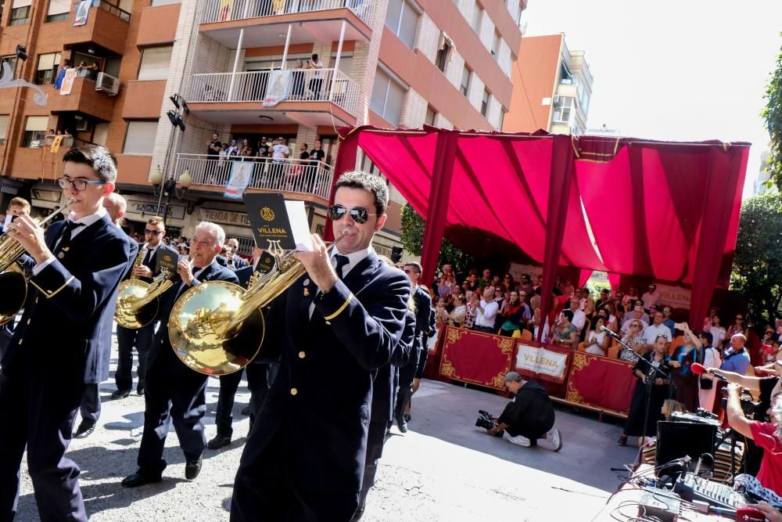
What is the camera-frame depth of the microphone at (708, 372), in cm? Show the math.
Edges: (690, 367), (726, 379)
Real size across the view ≈ 32.8 cm
Size in pixels = √((726 − 690)² + (379 − 367)²) = 38 px
Focal length ≈ 590 px
Distance from the camera = focal length × real size / size in pixels = 590 × 32.8 / 38 = 509.3 cm
